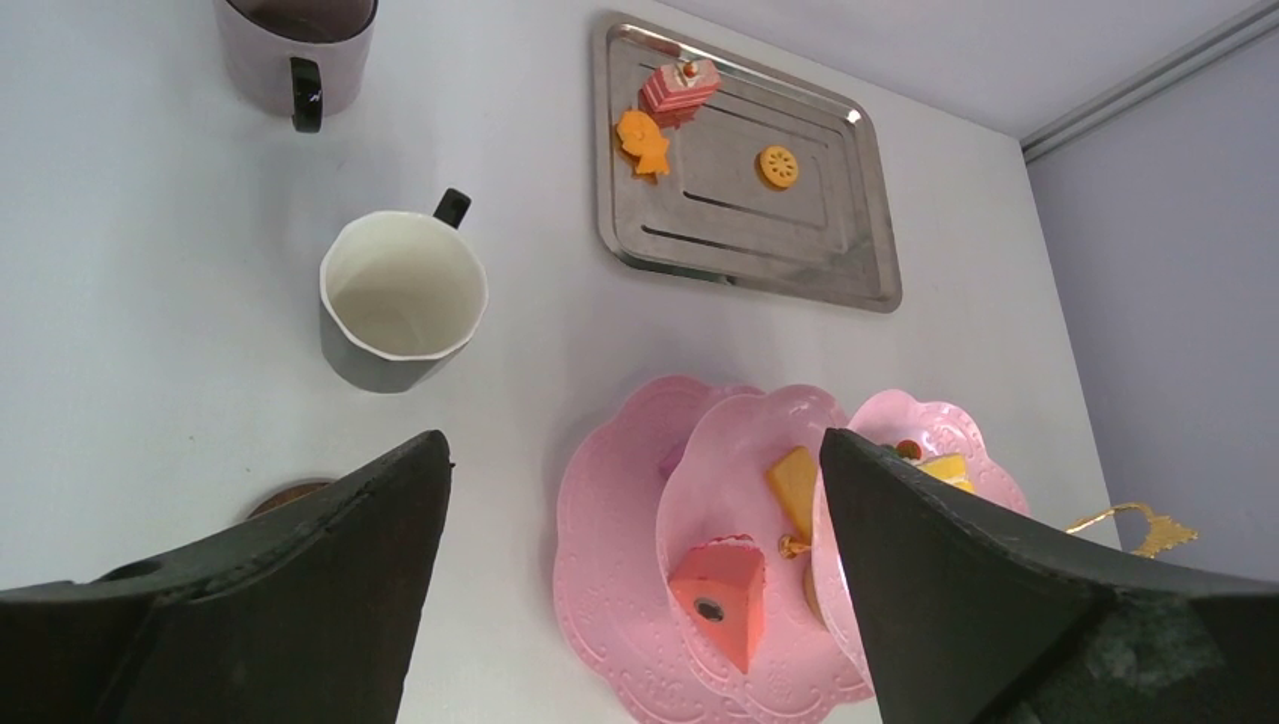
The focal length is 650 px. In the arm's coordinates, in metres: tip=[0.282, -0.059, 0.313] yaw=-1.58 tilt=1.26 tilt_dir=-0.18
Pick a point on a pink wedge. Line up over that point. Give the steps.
Pink wedge: at (724, 596)
Spot straight below the gripper: (417, 535)
Error right in the image ≈ 0.136 m
Error up in the image ≈ -0.036 m
Image right, in the arm's axes = (cos(yaw), sin(yaw)) = (cos(-1.58), sin(-1.58)) = (-0.009, -1.000)
Image up, in the arm's axes = (-sin(yaw), cos(yaw)) = (1.000, -0.009)
Move = error right × image right + error up × image up = 0.136 × (-0.009, -1.000) + (-0.036) × (1.000, -0.009) = (-0.037, -0.136) m
New position = tip + move = (0.282, -0.059) + (-0.037, -0.136) = (0.245, -0.195) m
Length of the move = √((-0.037)² + (-0.136)²) = 0.141 m
Lined up before moving (within 0.02 m)? 0.141 ≥ 0.02, so no
